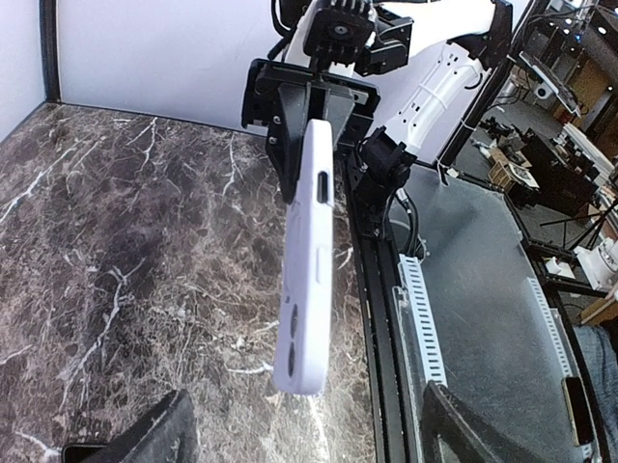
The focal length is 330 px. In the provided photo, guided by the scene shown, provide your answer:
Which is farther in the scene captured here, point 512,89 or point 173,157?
point 512,89

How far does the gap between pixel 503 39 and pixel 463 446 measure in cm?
51.0

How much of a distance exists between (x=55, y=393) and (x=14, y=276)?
174 mm

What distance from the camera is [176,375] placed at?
33.0 cm

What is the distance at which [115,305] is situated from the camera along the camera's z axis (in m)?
0.36

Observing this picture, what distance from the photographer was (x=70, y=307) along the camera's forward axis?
0.33 meters

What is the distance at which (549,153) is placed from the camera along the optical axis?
2654 millimetres

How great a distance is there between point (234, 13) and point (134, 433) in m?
0.69

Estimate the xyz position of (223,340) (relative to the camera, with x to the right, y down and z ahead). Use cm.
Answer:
(-9.3, 13.0, 37.7)

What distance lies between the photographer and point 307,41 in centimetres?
18.1

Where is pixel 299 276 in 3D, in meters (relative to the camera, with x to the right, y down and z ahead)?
(-0.001, 0.020, 0.152)

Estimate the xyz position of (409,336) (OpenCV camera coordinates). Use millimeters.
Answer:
(160, 152, 454)

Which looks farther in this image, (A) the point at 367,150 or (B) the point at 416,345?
(A) the point at 367,150

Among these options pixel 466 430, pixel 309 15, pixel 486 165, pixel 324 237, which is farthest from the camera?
pixel 486 165

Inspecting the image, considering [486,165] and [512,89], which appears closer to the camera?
[512,89]

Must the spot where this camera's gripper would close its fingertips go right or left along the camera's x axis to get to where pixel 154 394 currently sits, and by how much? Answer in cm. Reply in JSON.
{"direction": "left", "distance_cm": 16.2}

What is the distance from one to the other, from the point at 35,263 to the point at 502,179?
10.826 ft

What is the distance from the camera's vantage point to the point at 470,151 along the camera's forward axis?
3151 millimetres

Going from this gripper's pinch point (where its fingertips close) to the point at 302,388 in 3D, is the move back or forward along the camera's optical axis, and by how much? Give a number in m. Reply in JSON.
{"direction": "forward", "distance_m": 0.034}

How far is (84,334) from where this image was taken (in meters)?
0.32

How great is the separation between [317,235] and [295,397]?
0.920ft

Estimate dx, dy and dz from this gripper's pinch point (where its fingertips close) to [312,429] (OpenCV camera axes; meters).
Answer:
(0.010, 0.170, 0.240)

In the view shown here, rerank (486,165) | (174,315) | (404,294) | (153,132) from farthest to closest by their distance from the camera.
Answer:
(486,165) → (153,132) → (404,294) → (174,315)

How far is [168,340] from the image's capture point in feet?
1.16

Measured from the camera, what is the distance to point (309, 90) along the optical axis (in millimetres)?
212

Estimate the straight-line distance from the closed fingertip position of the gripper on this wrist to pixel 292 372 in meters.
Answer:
0.04

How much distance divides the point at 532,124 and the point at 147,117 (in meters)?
5.58
